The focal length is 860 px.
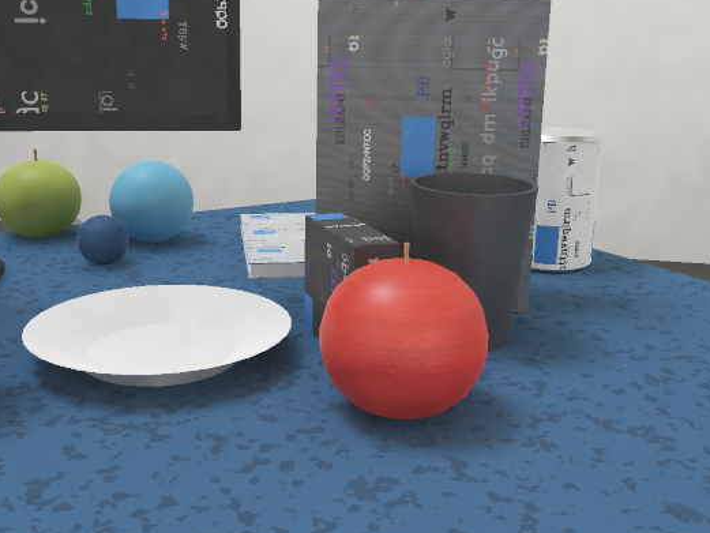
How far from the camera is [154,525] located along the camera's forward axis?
33.7 centimetres

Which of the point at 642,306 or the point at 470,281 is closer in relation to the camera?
the point at 470,281

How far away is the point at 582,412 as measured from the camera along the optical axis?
445mm

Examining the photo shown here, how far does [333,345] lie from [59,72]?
0.290 m

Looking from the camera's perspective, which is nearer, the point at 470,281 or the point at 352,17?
the point at 470,281

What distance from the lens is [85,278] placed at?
649 mm

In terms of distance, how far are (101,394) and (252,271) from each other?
223mm

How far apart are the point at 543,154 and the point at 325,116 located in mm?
195

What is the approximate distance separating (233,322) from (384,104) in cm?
17.0

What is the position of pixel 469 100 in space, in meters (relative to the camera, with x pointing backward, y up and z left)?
(-0.554, 0.107, -0.074)

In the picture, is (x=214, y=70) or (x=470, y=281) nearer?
(x=470, y=281)

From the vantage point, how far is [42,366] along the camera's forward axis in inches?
19.14

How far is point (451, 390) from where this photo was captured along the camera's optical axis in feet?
1.328

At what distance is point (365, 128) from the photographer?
1.833ft

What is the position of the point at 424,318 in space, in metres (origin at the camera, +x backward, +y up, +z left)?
(-0.394, -0.024, -0.032)

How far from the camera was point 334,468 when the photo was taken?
38.3 centimetres

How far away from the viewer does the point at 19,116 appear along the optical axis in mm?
564
